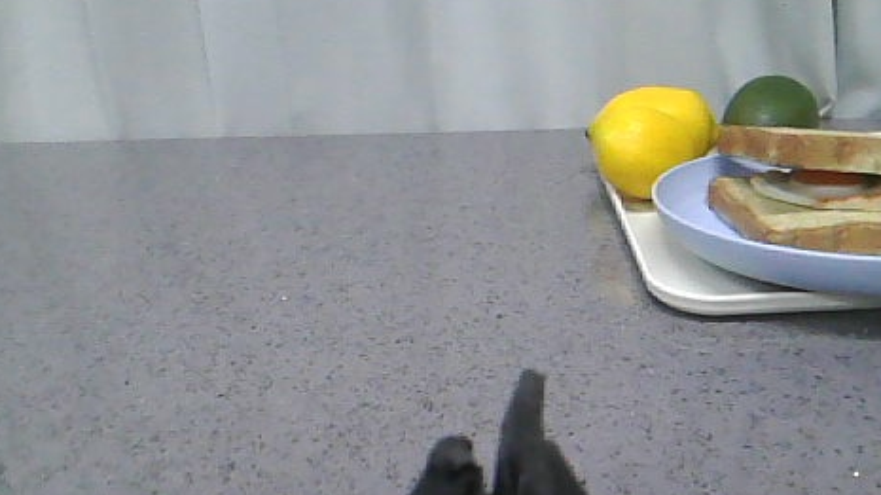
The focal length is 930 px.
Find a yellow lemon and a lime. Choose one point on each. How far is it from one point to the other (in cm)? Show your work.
Yellow lemon: at (641, 141), depth ≈ 59.5 cm
Lime: at (775, 99), depth ≈ 64.0 cm
Gap in the image plane ≈ 10.5 cm
Depth gap = 64.0 − 59.5 = 4.5 cm
Distance = √(gap in the image plane² + depth gap²) = √(10.5² + 4.5²) = 11.4 cm
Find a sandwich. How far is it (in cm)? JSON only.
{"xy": [834, 192], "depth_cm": 52.1}
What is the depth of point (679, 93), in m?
0.65
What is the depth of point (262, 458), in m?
0.38
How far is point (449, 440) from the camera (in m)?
0.12
